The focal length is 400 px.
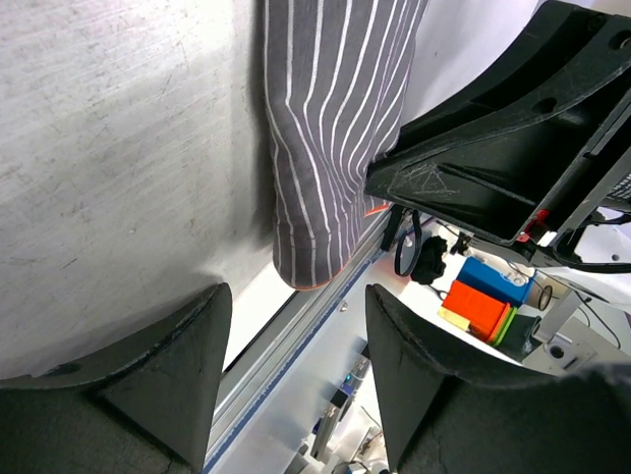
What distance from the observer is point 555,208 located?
19.5 centimetres

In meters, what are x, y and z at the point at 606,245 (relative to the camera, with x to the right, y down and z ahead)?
(0.259, 0.007, 0.356)

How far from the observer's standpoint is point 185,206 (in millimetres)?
108

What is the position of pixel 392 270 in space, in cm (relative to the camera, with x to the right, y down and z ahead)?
(10.1, 4.4, 52.9)

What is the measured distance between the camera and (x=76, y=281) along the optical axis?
0.289 ft

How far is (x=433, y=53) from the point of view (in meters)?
0.233

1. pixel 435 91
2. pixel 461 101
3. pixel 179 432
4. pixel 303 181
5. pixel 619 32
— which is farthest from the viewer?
pixel 435 91

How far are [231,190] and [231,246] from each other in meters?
0.025

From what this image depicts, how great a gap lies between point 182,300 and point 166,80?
7.3 centimetres

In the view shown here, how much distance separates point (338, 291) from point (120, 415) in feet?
0.911

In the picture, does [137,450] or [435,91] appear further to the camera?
[435,91]

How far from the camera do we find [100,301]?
0.097m

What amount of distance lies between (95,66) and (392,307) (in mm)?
90

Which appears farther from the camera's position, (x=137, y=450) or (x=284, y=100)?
(x=284, y=100)

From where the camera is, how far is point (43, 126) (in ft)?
0.215

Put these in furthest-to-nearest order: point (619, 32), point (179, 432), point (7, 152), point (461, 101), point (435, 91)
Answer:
point (435, 91)
point (461, 101)
point (619, 32)
point (179, 432)
point (7, 152)

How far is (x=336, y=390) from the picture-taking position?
759 mm

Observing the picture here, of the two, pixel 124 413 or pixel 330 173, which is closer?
pixel 124 413

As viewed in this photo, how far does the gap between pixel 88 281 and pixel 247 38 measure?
6.9 cm

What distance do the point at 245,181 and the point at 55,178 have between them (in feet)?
0.204

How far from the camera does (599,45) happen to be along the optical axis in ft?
0.528

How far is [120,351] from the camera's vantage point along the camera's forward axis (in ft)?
0.274

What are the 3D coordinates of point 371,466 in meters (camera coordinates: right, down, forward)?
(0.134, 0.543, 0.934)
